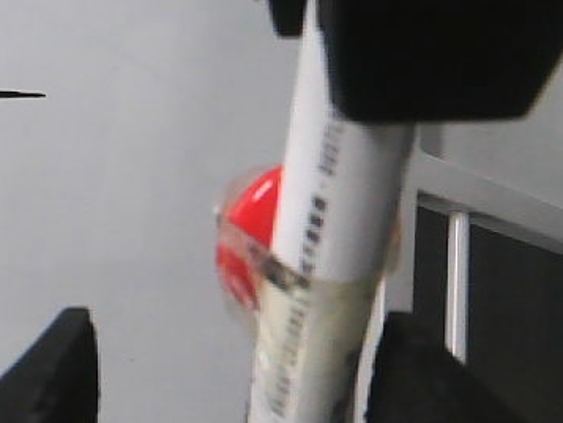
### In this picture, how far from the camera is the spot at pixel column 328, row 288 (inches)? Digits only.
3.8

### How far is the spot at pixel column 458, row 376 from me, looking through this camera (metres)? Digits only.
0.097

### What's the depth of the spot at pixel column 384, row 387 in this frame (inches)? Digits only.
4.3

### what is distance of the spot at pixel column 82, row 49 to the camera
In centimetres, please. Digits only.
27.3

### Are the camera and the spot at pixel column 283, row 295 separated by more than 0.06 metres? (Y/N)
Y.

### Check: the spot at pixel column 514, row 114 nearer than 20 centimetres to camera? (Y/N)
Y.

